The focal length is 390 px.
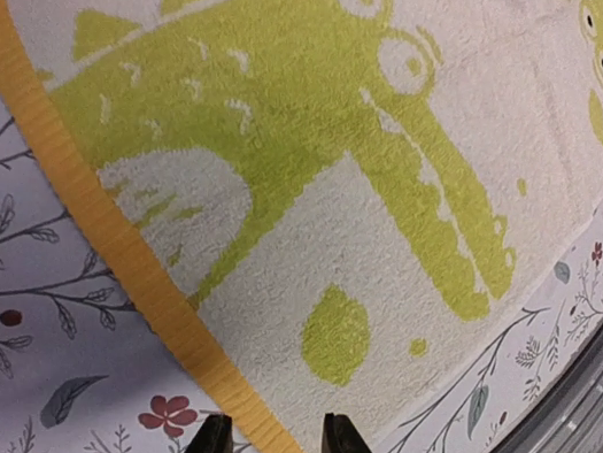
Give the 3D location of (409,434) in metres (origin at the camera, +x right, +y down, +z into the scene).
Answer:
(0.053, 0.099, 0.166)

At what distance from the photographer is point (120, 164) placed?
0.365 ft

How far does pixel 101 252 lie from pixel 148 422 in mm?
63

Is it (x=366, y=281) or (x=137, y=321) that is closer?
(x=137, y=321)

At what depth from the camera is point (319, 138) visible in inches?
5.27

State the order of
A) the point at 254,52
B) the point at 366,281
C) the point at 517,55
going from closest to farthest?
the point at 254,52, the point at 366,281, the point at 517,55

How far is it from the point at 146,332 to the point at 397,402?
4.41 inches

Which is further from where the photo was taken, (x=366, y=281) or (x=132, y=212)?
(x=366, y=281)

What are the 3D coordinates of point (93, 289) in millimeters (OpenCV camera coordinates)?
(-66, 20, 111)

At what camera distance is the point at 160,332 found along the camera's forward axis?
11.9cm

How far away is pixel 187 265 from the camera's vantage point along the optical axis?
12.2 cm

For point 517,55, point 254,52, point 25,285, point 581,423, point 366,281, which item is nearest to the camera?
point 25,285

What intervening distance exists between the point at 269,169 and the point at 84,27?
8.0cm

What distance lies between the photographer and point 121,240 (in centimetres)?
11.3

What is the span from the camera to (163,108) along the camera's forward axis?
115 mm

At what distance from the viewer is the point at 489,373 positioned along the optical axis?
7.30 inches

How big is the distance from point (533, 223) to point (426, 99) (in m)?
0.097

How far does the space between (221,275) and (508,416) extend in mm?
198

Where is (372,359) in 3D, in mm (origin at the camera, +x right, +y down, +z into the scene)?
(30, 54, 152)

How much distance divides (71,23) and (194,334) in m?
0.113

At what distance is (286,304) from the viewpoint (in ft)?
0.448

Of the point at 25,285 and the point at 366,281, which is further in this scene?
the point at 366,281

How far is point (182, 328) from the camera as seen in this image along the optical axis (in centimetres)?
12.2
